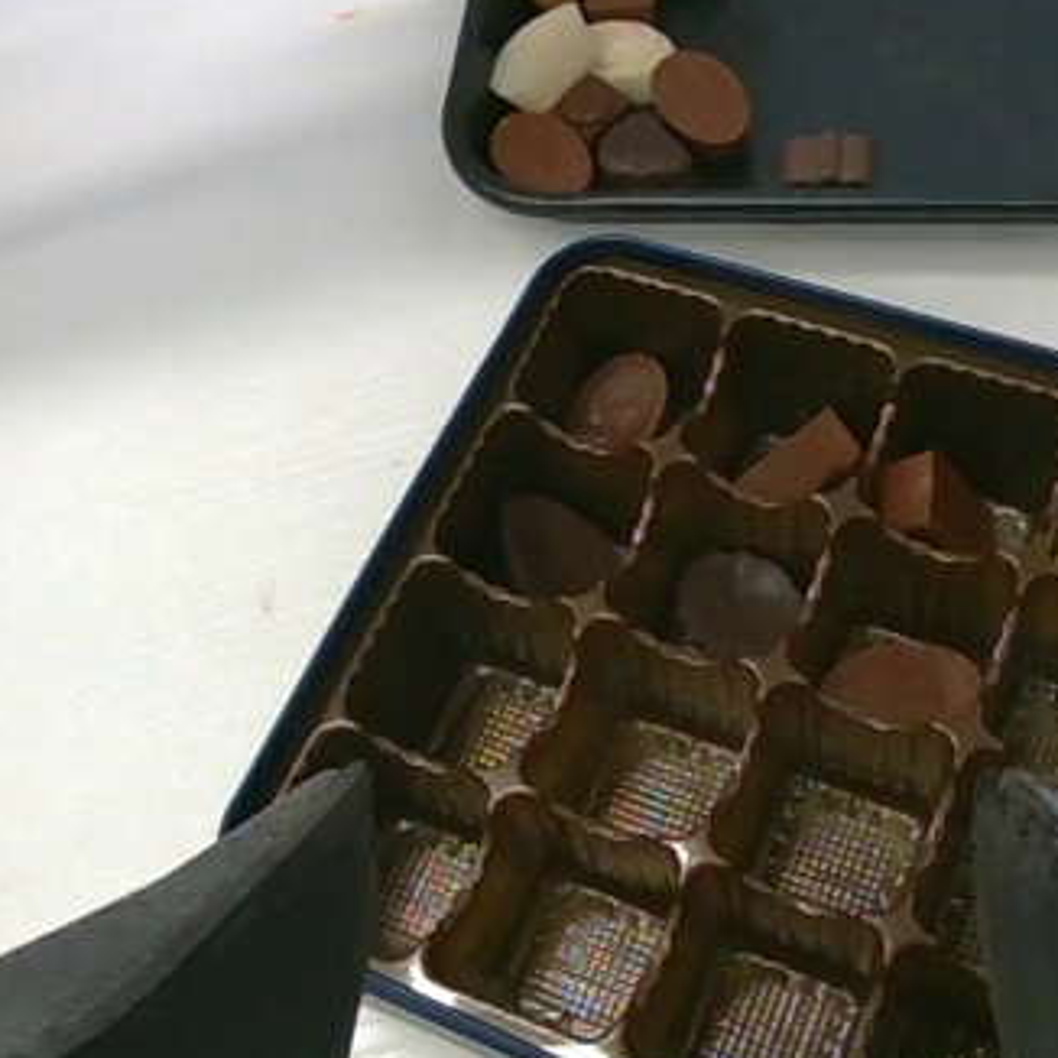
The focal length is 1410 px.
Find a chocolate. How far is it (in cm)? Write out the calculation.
Location: (735, 598)
Opposite edges: (676, 606), (803, 606)
Size in the image = 803 - 676 = 127 px
Real size ≈ 3.0 cm
Depth = focal length * real size / size in the image = 1410 * 3.0 / 127 = 33.3 cm
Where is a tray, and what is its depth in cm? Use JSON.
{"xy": [744, 965], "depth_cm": 31.2}
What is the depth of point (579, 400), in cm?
36.1
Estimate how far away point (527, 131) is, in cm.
41.2
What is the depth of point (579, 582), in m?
0.337
